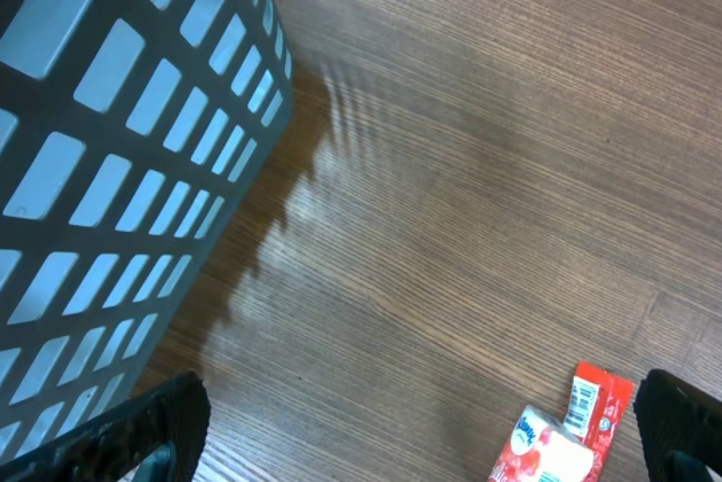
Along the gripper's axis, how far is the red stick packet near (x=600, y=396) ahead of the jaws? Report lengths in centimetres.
About 12.9 centimetres along the axis.
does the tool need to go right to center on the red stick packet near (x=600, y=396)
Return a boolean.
True
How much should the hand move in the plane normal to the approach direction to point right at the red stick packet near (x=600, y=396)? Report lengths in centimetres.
The gripper should go 11.0 centimetres right and 13.3 centimetres down.
